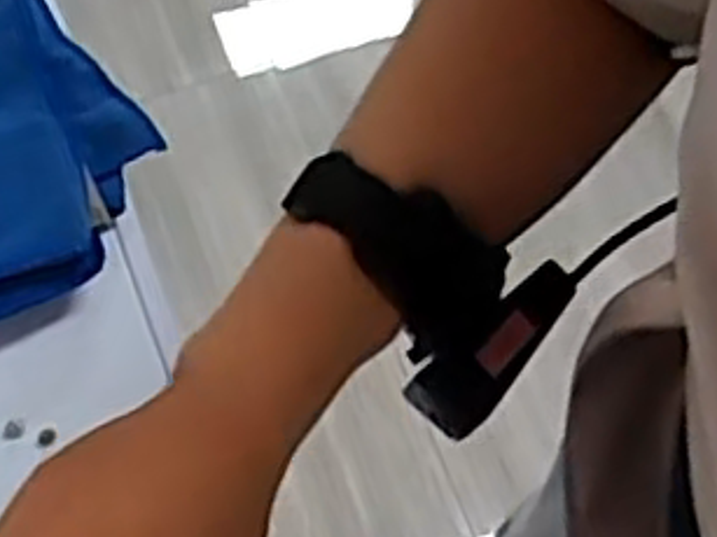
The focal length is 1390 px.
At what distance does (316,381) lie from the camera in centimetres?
48.3

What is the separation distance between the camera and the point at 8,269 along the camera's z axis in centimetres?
56.4

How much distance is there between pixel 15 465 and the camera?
0.563 metres

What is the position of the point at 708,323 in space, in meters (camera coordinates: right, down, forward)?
(0.092, 0.015, 0.376)

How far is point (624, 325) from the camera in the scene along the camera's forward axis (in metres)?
0.636

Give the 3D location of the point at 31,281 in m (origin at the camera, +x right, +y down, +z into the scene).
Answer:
(-0.135, 0.005, 0.567)

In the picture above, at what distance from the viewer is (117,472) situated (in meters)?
0.475

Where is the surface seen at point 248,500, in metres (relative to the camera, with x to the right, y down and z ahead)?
(-0.038, 0.080, 0.474)

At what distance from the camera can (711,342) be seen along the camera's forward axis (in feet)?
1.232

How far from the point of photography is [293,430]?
0.481m

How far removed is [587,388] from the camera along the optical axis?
25.49 inches

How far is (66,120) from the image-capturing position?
609 millimetres
